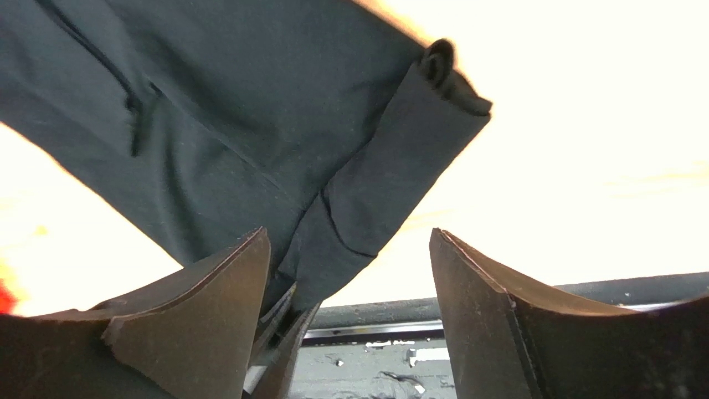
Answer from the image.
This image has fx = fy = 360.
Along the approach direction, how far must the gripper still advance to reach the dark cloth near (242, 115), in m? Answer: 0.100 metres.
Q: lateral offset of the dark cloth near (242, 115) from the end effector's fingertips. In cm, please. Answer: Left 6.7 centimetres.
